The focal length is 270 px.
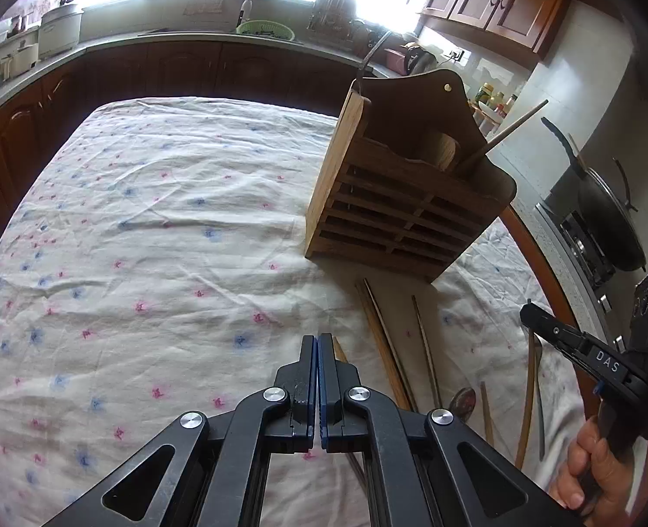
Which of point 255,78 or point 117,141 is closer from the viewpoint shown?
point 117,141

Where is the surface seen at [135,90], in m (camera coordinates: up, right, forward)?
(0.838, -0.882, 0.838)

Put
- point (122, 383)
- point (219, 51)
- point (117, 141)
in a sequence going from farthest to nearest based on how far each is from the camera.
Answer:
point (219, 51) > point (117, 141) > point (122, 383)

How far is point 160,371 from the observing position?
13.5 cm

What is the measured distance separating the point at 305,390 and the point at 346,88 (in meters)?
1.389

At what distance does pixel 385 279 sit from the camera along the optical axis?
248mm

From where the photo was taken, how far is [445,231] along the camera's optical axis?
21.3 centimetres

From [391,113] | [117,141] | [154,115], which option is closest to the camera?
[391,113]

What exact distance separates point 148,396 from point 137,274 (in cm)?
9.2

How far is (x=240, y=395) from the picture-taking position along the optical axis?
0.146 metres

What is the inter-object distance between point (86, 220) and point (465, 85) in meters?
1.480

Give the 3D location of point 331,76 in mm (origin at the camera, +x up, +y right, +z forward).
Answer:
(897, 46, 1064)

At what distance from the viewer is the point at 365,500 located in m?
0.124

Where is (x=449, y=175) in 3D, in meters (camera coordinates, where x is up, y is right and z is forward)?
(0.063, 0.089, 0.168)

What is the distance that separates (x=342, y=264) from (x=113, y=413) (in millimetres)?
216

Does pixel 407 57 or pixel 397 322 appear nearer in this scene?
pixel 397 322

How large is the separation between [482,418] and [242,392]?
0.701 feet

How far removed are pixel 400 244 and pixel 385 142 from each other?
8.8 cm

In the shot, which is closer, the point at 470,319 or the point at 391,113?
the point at 391,113

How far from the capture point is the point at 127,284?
159mm

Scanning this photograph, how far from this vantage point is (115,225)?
0.182 metres

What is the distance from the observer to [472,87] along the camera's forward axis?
108.1cm

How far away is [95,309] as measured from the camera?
13.7cm
